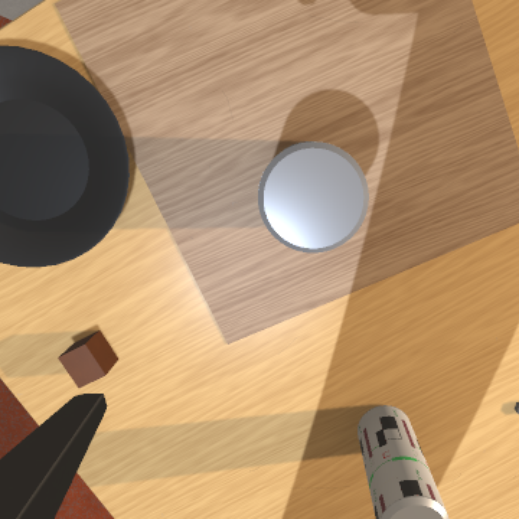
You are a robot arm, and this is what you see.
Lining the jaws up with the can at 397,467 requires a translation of 2.4 inches right and 9.9 inches down.
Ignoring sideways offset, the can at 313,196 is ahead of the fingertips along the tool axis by 9.0 inches.
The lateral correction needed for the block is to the left.
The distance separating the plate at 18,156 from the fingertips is 16.4 inches.
